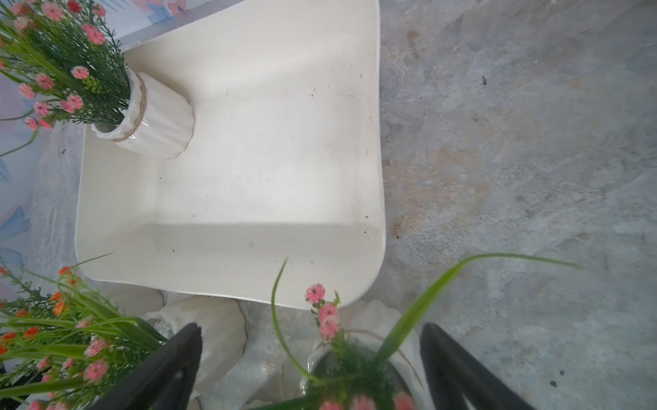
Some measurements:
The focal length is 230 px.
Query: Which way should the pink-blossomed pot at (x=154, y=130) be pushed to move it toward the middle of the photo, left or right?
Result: right
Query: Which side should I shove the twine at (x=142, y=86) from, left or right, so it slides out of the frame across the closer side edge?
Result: right
